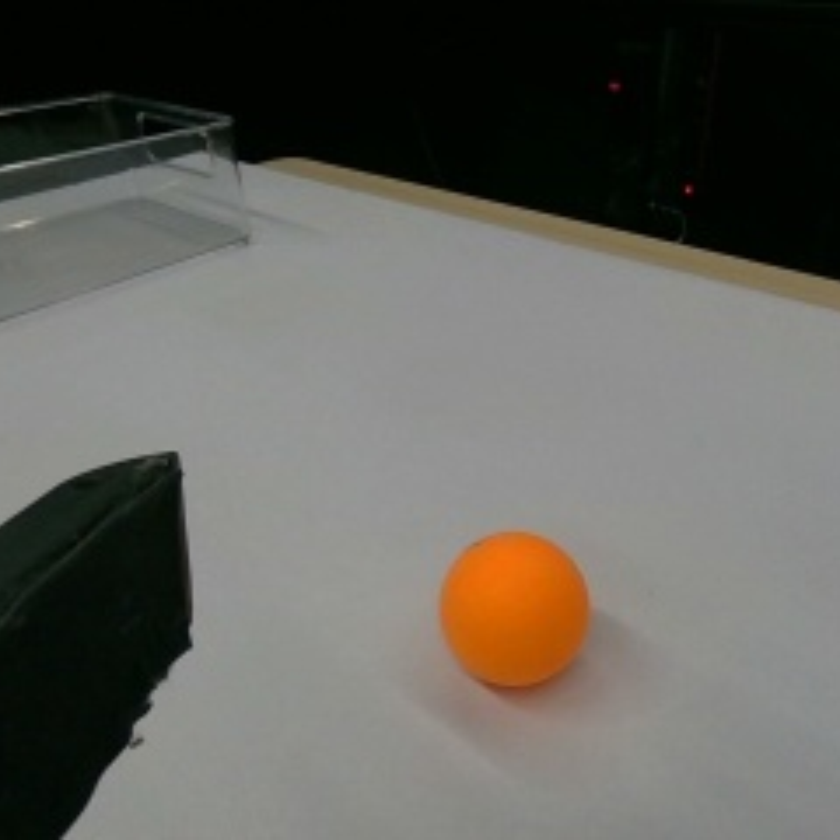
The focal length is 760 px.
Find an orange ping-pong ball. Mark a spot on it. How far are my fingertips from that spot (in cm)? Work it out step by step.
Where the fingertips would meet: at (541, 478), depth ≈ 11.2 cm
Orange ping-pong ball: at (516, 600), depth ≈ 18.1 cm
Forward = object depth − fingertip depth = 18.1 − 11.2 = 6.9 cm
Right of the fingertips ≈ 0.0 cm
Down from the fingertips ≈ 3.4 cm
Total distance = √(forward² + right² + down²) = √(6.9² + 0.0² + 3.4²) = 7.7 cm
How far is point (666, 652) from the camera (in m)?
0.210
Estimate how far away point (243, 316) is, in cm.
39.5
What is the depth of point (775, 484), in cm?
27.0
